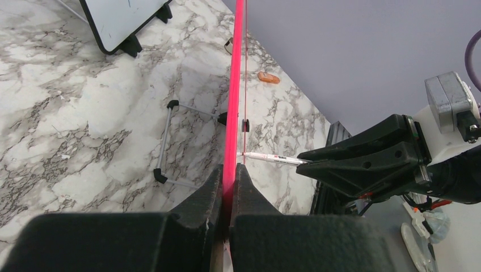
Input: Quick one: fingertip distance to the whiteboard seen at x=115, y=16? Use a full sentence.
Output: The gap between the jaw tips and the whiteboard is about 364 millimetres.
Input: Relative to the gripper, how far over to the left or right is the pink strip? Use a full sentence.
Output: With respect to the gripper tips, the lateral displacement of the pink strip is 2 millimetres to the right.
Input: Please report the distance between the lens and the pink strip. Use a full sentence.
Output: Measured from the camera, the pink strip is 130 millimetres away.
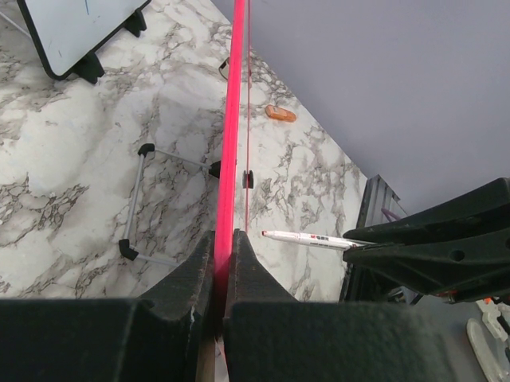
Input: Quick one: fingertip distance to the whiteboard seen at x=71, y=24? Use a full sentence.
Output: The gap between the jaw tips and the whiteboard is about 367 millimetres.
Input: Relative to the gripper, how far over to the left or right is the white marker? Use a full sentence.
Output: With respect to the gripper tips, the lateral displacement of the white marker is 58 millimetres to the right.
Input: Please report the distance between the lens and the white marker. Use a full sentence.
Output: Measured from the camera, the white marker is 278 millimetres away.
